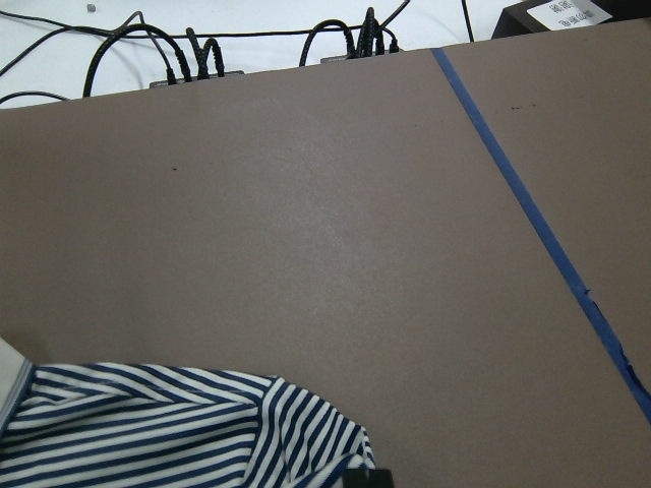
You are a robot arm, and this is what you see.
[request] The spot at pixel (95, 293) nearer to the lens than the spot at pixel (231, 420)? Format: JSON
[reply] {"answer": false}
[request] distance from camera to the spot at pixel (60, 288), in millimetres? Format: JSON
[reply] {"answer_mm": 250}
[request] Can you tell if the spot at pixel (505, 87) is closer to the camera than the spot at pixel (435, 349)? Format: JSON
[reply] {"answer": false}
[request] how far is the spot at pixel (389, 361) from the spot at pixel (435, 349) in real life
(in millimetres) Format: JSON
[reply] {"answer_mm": 27}
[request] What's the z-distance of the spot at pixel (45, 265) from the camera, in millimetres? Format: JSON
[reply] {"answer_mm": 256}
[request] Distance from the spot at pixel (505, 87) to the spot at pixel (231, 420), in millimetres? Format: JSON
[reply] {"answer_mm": 309}
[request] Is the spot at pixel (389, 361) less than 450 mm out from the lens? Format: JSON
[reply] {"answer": true}
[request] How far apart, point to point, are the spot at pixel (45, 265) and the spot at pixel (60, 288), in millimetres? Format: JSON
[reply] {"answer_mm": 18}
